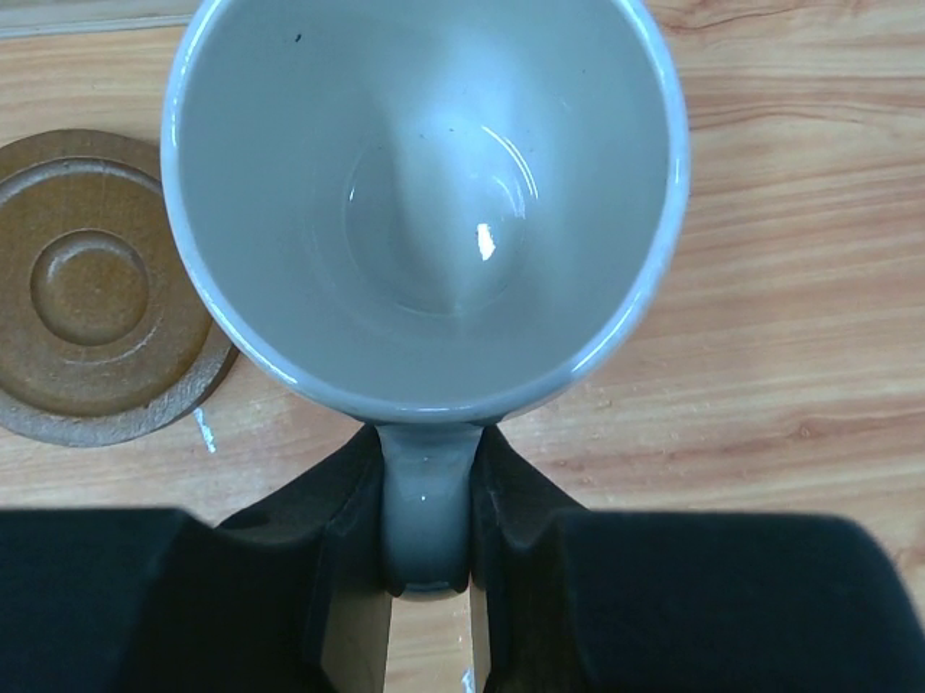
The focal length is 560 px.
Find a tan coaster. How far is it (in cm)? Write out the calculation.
Position in the image: (113, 347)
Endpoints: (117, 136), (117, 441)
Size in pixels = 441 − 136 = 305 px
True size ≈ 10.6 cm
Depth = focal length × true size / size in pixels = 560 × 10.6 / 305 = 19.5 cm
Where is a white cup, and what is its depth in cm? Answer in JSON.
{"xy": [425, 194], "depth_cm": 14.0}
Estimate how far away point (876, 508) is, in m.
0.220
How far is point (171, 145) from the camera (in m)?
0.087
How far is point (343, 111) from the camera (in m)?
0.126
